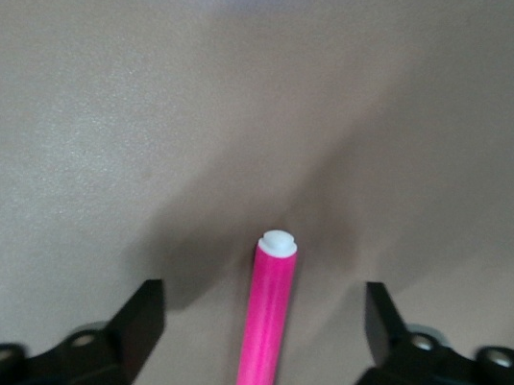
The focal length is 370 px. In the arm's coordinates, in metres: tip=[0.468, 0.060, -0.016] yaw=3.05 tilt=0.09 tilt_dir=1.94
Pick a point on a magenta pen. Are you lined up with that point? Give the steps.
Magenta pen: at (270, 321)
Spot straight below the gripper: (267, 294)
Offset right in the image ≈ 0.001 m
Offset up in the image ≈ -0.003 m
Image right, in the arm's axes = (cos(yaw), sin(yaw)) = (cos(3.05), sin(3.05)) = (-0.996, 0.091)
Image up, in the arm's axes = (-sin(yaw), cos(yaw)) = (-0.091, -0.996)
Move = offset right × image right + offset up × image up = 0.001 × (-0.996, 0.091) + (-0.003) × (-0.091, -0.996) = (-0.001, 0.003) m
Goal = tip + move = (0.468, 0.060) + (-0.001, 0.003) = (0.467, 0.063) m
Length of the move = √((-0.001)² + 0.003²) = 0.003 m
Lined up (within 0.02 m)? 0.003 < 0.02, so yes
